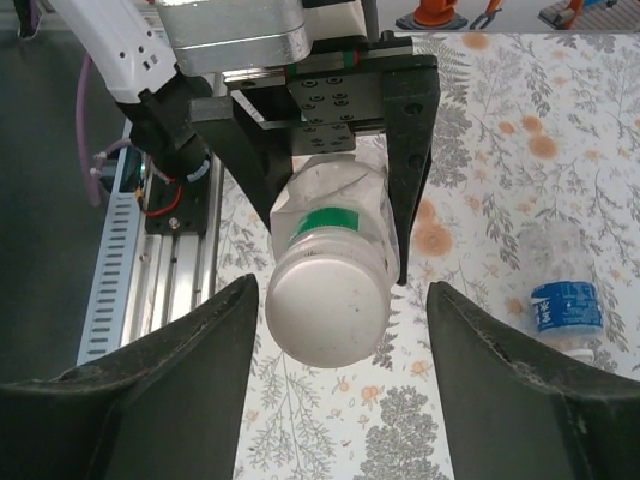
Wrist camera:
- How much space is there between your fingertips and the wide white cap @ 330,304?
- 0.6 centimetres.
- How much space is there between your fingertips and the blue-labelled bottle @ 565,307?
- 39.4 centimetres.
